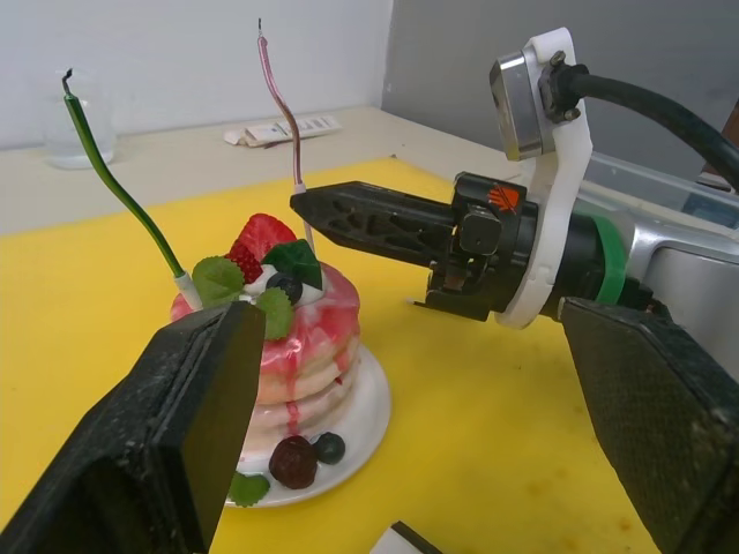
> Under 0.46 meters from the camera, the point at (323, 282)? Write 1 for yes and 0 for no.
1
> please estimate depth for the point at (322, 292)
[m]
Roughly 0.196 meters.
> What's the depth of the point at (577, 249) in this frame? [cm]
Roughly 17.5 centimeters.
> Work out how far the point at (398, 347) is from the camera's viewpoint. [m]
Roughly 0.280 meters.
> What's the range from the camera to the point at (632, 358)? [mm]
Roughly 74 millimeters.
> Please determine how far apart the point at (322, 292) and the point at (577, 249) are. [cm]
Roughly 10.4 centimeters.
